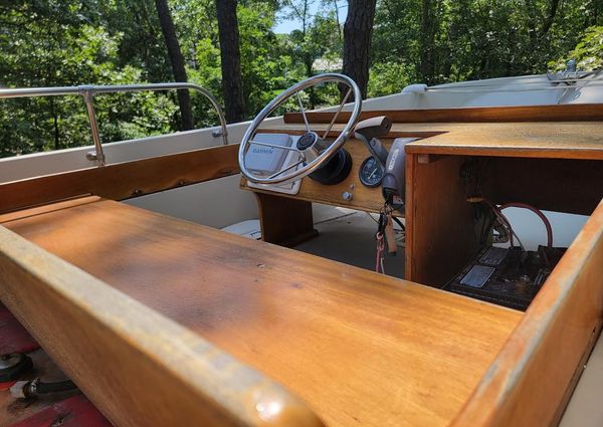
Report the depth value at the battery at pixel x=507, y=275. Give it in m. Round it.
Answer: It's about 1.35 m away.
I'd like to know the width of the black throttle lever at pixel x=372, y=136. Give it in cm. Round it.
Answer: About 7 cm, judging by the image.
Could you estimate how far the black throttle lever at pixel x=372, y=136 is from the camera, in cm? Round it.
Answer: Approximately 142 cm.
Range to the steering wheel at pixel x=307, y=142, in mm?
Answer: I'd say 1427 mm.
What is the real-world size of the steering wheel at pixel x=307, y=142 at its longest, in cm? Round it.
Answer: Approximately 34 cm.
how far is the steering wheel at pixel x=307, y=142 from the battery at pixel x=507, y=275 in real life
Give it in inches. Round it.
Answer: Around 22 in.
